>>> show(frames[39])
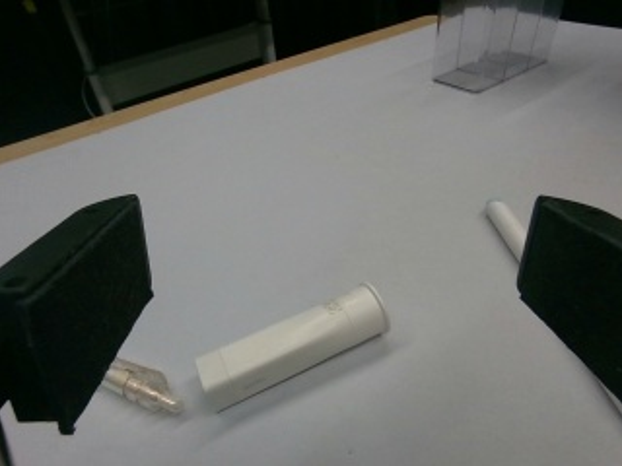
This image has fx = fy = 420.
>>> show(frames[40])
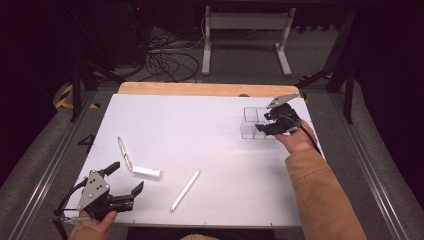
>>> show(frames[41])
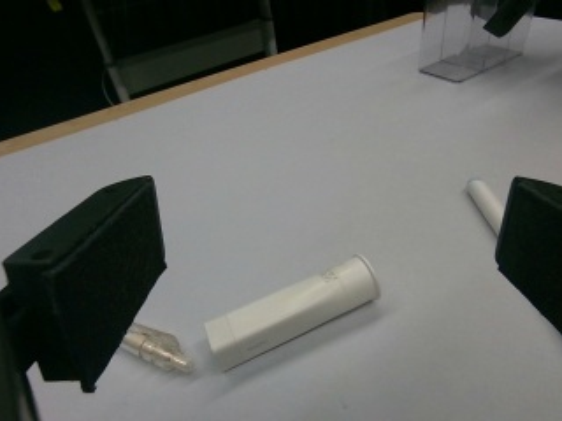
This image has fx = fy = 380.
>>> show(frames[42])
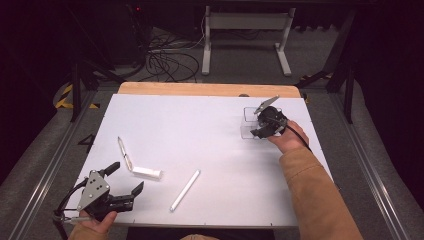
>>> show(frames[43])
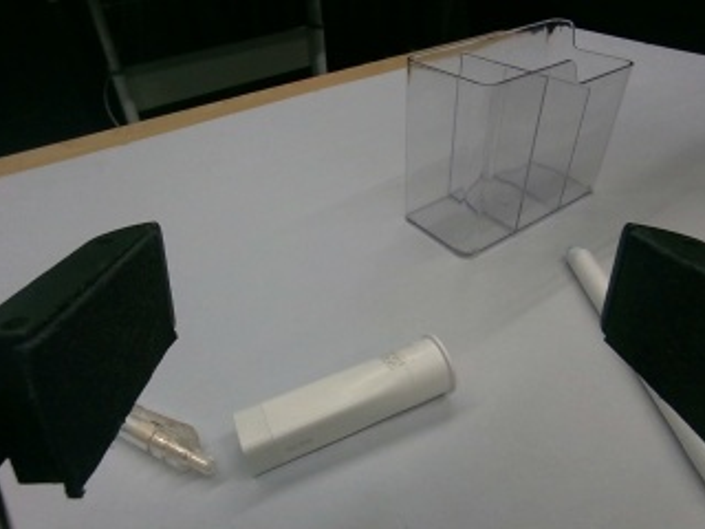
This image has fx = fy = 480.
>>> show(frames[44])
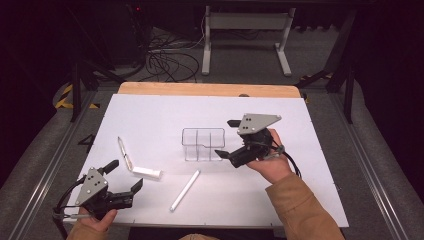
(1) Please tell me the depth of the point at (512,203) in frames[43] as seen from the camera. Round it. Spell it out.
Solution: Eleven inches.
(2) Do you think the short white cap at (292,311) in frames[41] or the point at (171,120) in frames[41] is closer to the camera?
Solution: The short white cap at (292,311) in frames[41].
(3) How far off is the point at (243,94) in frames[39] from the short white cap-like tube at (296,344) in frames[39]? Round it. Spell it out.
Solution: Fifteen inches.
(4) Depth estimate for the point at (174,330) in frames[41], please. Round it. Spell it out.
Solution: Eight inches.
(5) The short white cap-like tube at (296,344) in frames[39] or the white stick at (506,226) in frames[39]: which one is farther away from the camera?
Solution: The white stick.
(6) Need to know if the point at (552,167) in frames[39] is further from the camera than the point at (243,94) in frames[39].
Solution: No.
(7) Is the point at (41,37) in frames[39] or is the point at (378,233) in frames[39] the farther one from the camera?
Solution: The point at (41,37) in frames[39].
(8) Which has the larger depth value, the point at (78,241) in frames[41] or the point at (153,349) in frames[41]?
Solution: The point at (153,349) in frames[41].
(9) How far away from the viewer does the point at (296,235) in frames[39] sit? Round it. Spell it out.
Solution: Eleven inches.
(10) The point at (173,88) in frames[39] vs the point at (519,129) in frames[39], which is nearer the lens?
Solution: The point at (519,129) in frames[39].
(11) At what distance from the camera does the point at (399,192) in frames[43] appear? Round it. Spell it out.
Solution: Fourteen inches.
